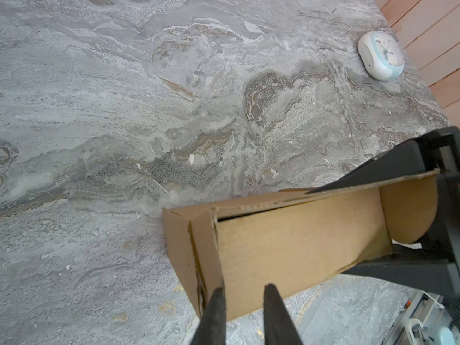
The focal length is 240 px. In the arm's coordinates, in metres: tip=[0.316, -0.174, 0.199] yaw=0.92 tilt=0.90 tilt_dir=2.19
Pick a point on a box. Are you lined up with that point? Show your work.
Box: pixel (285, 238)
Spot straight below the gripper: (180, 279)
Error right in the picture ≈ 0.038 m
Error up in the picture ≈ 0.026 m
Picture right, in the arm's axes = (cos(yaw), sin(yaw)) = (cos(0.92), sin(0.92)) = (0.606, 0.796)
Picture up, in the arm's axes = (-sin(yaw), cos(yaw)) = (-0.796, 0.606)
Move = error right * picture right + error up * picture up = 0.038 * (0.606, 0.796) + 0.026 * (-0.796, 0.606) = (0.002, 0.046) m
Goal = tip + move = (0.316, -0.174) + (0.002, 0.046) = (0.318, -0.128) m
Distance to move = sqrt(0.002^2 + 0.046^2) = 0.046 m
Lined up (within 0.02 m)? 0.046 >= 0.02, so no
